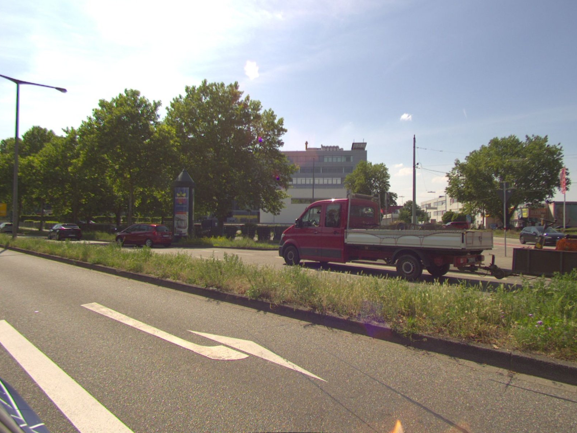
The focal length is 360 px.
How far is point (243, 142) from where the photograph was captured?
108 feet

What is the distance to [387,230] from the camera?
1131 cm

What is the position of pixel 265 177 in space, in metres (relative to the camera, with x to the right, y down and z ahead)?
(-2.43, -4.02, 38.10)

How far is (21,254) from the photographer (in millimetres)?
16661

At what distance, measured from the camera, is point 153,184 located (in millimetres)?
31074

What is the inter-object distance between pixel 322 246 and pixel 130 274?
18.8 feet

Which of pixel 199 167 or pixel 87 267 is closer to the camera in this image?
pixel 87 267

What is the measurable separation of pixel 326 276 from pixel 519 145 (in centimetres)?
8518

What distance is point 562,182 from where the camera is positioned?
6432 centimetres

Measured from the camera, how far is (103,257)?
35.3ft

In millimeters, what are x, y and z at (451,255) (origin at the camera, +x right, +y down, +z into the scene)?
(3970, 918, 8699)

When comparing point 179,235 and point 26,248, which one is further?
point 179,235

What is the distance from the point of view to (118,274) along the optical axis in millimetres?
9423

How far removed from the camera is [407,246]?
949 cm

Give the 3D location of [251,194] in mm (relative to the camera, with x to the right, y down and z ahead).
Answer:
(-3658, -2173, 35987)

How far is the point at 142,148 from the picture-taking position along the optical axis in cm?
2897

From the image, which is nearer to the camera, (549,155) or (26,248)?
(26,248)

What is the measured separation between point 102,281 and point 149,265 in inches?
47.7

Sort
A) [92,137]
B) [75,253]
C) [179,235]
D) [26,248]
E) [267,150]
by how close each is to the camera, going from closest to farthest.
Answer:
[75,253], [26,248], [179,235], [92,137], [267,150]

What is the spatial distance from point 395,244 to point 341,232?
6.30ft

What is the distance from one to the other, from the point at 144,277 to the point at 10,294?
2.51 metres

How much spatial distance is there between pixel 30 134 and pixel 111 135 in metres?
31.4

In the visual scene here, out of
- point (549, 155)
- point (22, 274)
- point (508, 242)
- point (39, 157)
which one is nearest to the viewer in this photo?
point (508, 242)
